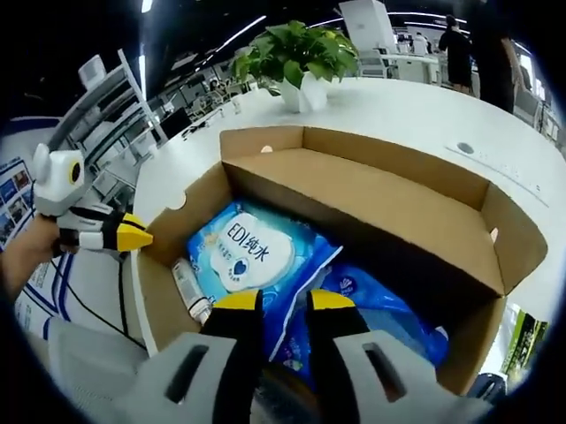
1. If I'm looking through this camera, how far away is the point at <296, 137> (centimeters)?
It's 29.6 cm away.
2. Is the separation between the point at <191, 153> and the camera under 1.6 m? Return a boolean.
true
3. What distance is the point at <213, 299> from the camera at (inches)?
Around 6.1 in.
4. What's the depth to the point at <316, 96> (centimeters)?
About 48.6 cm.
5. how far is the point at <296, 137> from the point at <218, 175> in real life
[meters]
Just about 0.148 m.
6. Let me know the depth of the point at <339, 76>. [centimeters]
About 44.0 cm.
